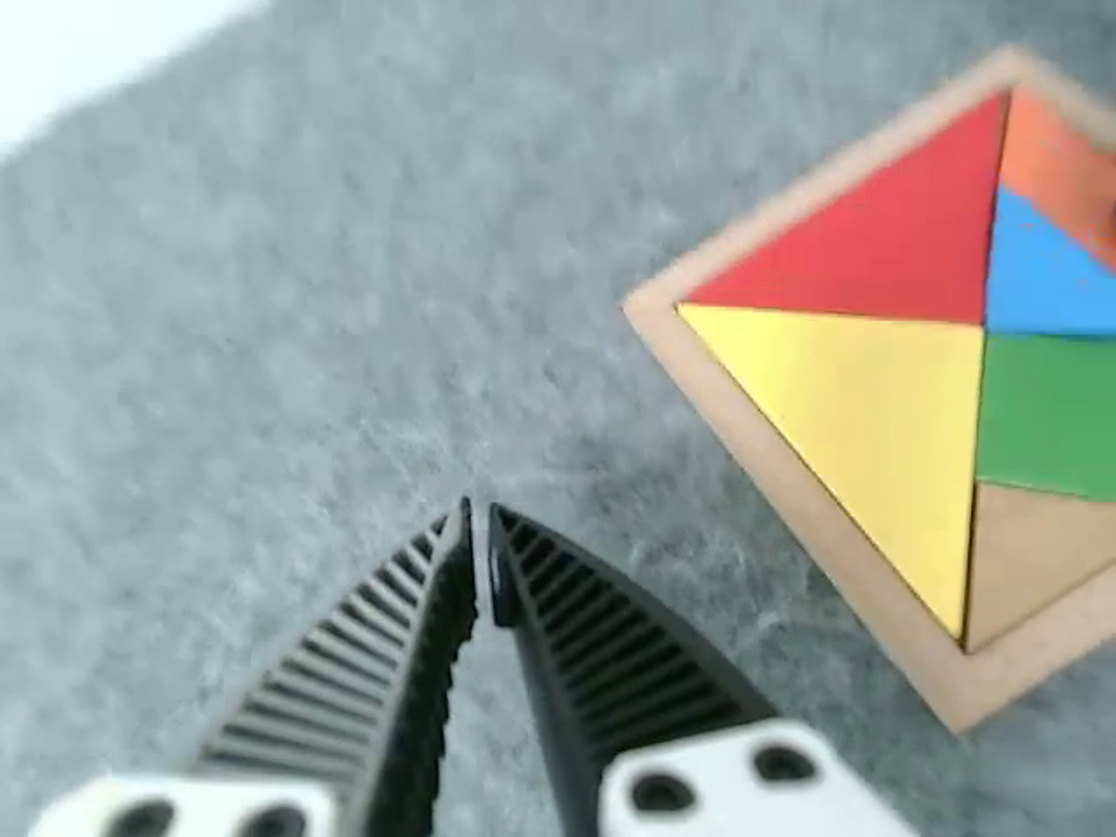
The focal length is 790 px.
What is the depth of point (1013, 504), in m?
0.16
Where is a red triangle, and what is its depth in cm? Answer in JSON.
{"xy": [897, 251], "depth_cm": 18.9}
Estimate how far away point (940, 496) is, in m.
0.16
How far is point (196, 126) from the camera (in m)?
0.31
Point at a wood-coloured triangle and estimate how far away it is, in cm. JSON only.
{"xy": [1040, 541], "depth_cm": 15.4}
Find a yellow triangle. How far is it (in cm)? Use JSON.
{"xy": [874, 400], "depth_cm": 17.6}
